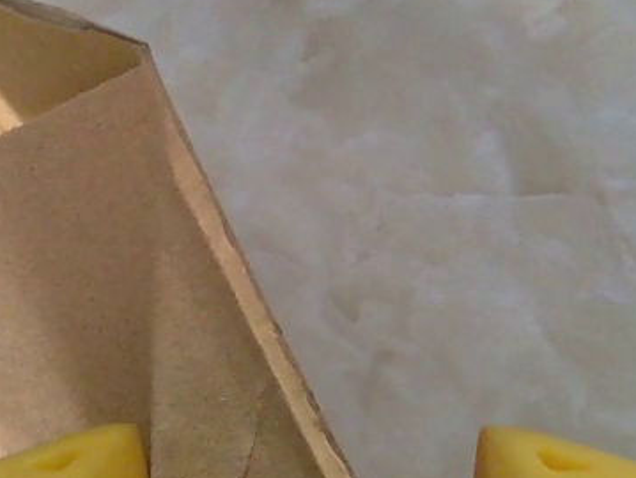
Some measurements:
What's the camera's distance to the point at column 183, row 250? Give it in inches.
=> approximately 3.9 inches
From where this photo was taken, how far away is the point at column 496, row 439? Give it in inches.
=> approximately 3.5 inches
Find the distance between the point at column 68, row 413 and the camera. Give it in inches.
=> approximately 3.9 inches
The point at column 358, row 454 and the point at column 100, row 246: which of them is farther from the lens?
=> the point at column 358, row 454
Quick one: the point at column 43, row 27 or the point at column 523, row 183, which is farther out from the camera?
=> the point at column 523, row 183
